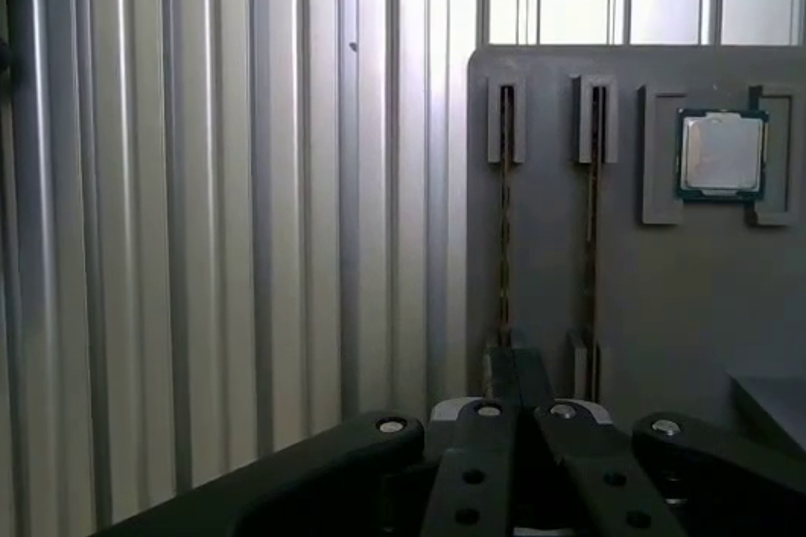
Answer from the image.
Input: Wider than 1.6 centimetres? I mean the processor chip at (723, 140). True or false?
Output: True
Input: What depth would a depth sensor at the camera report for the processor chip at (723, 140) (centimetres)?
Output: 24.3 centimetres
